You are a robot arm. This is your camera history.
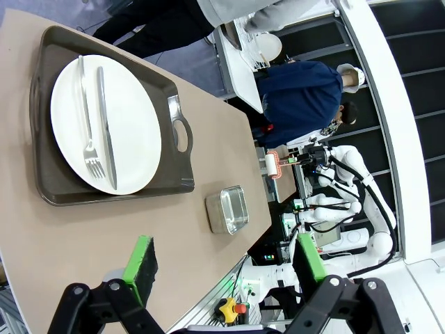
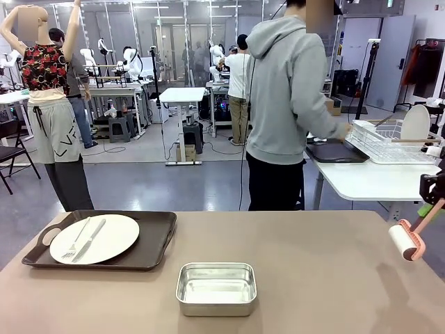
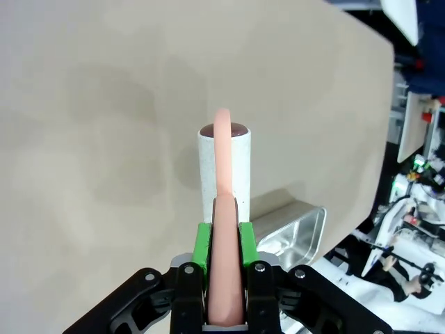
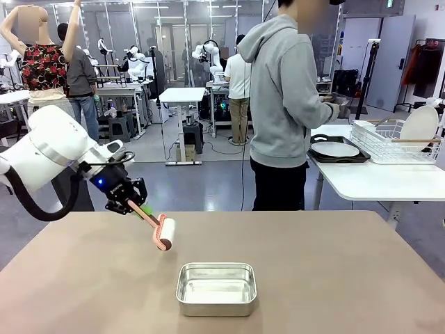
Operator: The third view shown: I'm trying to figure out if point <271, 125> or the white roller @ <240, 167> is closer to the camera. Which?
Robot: the white roller @ <240, 167>
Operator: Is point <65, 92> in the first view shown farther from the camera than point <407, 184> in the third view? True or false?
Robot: false
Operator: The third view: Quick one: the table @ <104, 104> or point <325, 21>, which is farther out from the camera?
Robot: point <325, 21>
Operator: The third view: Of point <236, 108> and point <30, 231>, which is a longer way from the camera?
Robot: point <236, 108>
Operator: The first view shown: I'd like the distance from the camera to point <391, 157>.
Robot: roughly 3.60 metres
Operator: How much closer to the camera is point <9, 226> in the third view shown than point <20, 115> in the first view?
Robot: 0.08 metres
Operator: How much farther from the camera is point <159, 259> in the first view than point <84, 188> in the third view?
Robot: 0.25 metres
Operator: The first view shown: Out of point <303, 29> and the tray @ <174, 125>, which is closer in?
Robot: the tray @ <174, 125>
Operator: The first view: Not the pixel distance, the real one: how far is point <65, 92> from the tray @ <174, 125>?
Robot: roughly 0.32 metres
